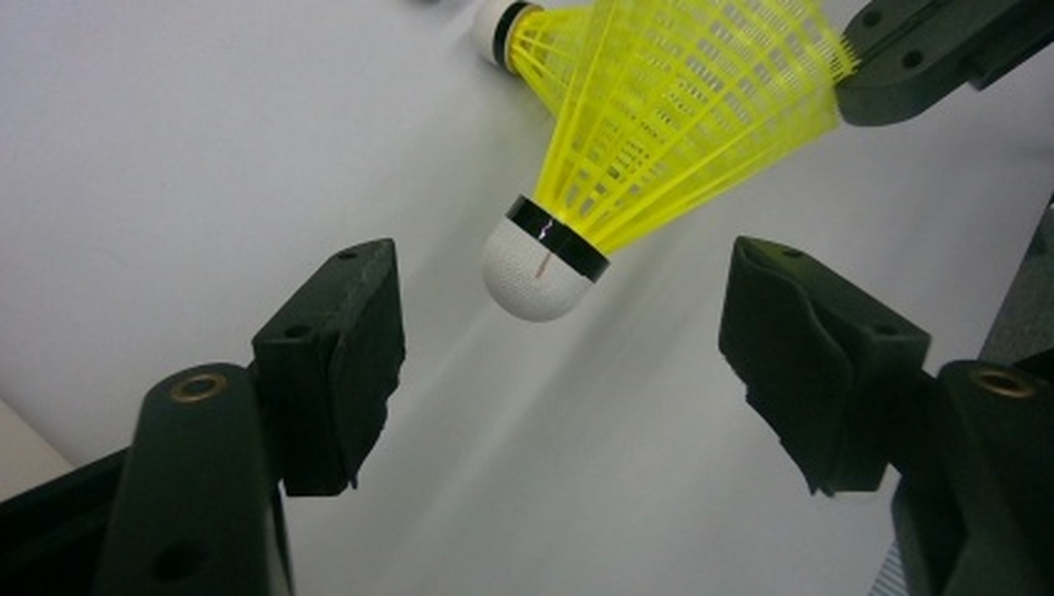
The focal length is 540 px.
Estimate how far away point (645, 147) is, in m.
0.11
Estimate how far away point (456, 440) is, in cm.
18.9
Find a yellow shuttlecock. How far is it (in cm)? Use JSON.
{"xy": [699, 93], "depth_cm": 10.3}
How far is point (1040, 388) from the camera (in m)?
0.07
